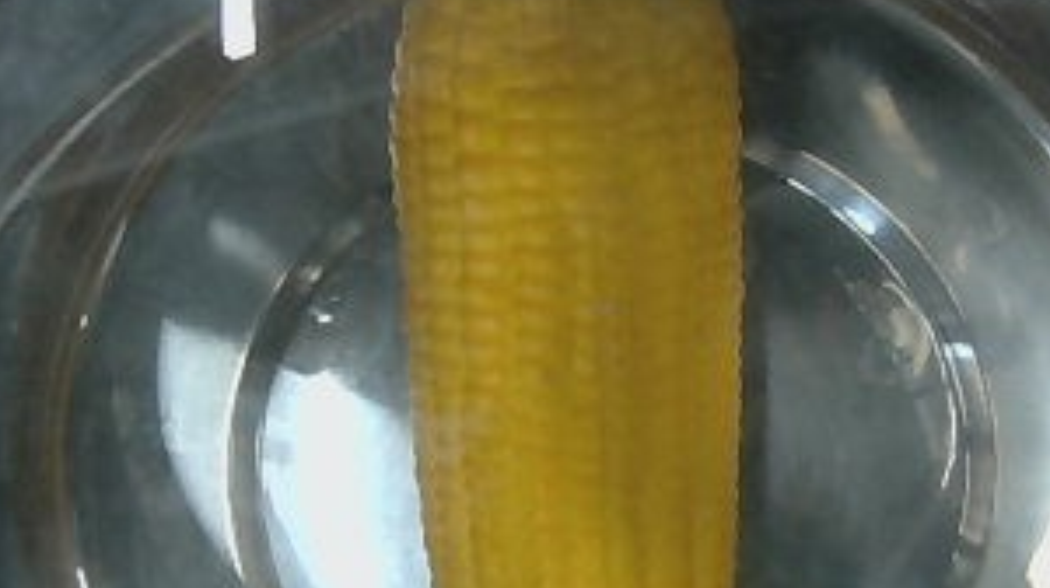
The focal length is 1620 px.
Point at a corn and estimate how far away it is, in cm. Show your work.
Location: (565, 131)
Endpoints: (408, 315), (740, 307)
Size in pixels = √((740 - 408)² + (315 - 307)²) = 332 px
Real size ≈ 4.9 cm
Distance = focal length · real size / size in pixels = 1620 · 4.9 / 332 = 23.9 cm
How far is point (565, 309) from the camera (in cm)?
22.5
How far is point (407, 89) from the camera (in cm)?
23.1
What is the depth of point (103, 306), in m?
0.257
